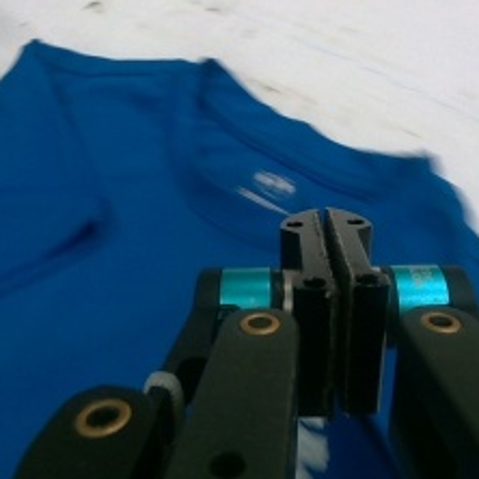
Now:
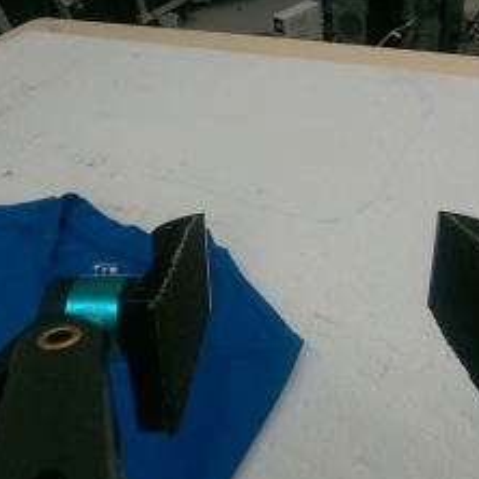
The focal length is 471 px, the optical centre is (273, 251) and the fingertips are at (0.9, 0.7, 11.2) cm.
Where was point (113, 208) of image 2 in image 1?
[260, 85]
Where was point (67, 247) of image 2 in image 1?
[210, 137]
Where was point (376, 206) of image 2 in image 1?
out of view
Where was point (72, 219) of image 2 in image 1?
[209, 96]
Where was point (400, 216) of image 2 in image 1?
out of view
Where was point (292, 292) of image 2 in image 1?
out of view
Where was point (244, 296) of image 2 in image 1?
[474, 254]
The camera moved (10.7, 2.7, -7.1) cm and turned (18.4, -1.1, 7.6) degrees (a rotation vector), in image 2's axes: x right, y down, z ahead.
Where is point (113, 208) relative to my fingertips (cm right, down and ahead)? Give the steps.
Same point in image 1: (260, 85)
Lens distortion: small
With the camera's turn undone = (260, 85) rotated by (-18.4, 1.1, -7.6) degrees = (259, 245)
Disparity in x = 259 - 113 = 146 px
Pixels from centre = 259 - 273 = -14 px
Depth = (focal length * move right - pixels from centre * move ahead) / disparity = (471 * 10.7 - (-14) * (-7.1)) / 146 = (5039.7 - 99.4) / 146 = 4940.3 / 146 = 33.8 cm
Right of the camera = (x - centre x) * depth / focal length = (113 - 273) * 33.8 / 471 = -11.5 cm
Down from the camera = (y - centre y) * depth / focal length = (208 - 251) * 33.8 / 471 = -3.1 cm
From the fingertips = (right, down, depth) - fingertips = (-11.5, -3.1, 33.8) - (0.9, 0.7, 11.2) = (-12.4, -3.8, 22.6) cm
Between the fingers? no
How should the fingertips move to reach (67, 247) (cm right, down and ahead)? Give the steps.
Same point in image 1: (210, 137)
Lens distortion: small
With the camera's turn undone = (210, 137) rotated by (-18.4, 1.1, -7.6) degrees = (216, 299)
Disparity in x = 216 - 67 = 149 px
Pixels from centre = 216 - 273 = -57 px
Depth = (focal length * move right - pixels from centre * move ahead) / disparity = (471 * 10.7 - (-57) * (-7.1)) / 149 = (5039.7 - 404.7) / 149 = 4635 / 149 = 31.1 cm
Right of the camera = (x - centre x) * depth / focal length = (67 - 273) * 31.1 / 471 = -13.6 cm
Down from the camera = (y - centre y) * depth / focal length = (247 - 251) * 31.1 / 471 = -0.3 cm
From the fingertips = (right, down, depth) - fingertips = (-13.6, -0.3, 31.1) - (0.9, 0.7, 11.2) = (-14.5, -1.0, 19.9) cm
Between the fingers? no
